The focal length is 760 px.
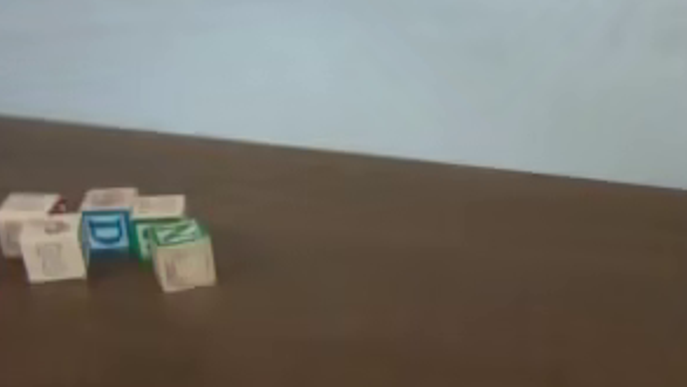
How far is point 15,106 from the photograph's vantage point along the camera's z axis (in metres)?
0.741

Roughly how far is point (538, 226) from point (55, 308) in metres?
0.310

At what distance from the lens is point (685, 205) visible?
1.830 feet

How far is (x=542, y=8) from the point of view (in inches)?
22.13

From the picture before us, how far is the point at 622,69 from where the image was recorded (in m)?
0.560

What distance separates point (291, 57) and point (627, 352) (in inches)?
14.57

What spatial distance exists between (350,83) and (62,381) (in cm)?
33.1

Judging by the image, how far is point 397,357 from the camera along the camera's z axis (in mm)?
401

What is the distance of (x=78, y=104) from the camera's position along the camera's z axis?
28.36 inches

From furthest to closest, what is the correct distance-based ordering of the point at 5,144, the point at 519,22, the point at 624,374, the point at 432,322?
the point at 5,144
the point at 519,22
the point at 432,322
the point at 624,374

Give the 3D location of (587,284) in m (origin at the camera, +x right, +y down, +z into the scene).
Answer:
(0.153, 0.057, 0.459)

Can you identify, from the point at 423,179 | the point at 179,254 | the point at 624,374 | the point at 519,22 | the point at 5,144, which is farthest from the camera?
the point at 5,144

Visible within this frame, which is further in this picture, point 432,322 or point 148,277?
point 148,277

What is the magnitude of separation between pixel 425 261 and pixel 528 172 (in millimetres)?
173

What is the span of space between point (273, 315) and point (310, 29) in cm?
27.1

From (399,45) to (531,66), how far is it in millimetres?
104

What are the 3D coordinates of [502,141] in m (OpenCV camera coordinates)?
(0.131, -0.042, 0.615)

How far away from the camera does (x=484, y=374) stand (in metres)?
0.384

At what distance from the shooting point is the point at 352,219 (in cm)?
55.1

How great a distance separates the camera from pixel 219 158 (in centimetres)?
65.5

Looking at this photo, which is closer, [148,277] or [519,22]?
[148,277]

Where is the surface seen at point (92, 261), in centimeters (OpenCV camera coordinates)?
(-15.2, 4.3, 50.5)

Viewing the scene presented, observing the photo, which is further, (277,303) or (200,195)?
(200,195)
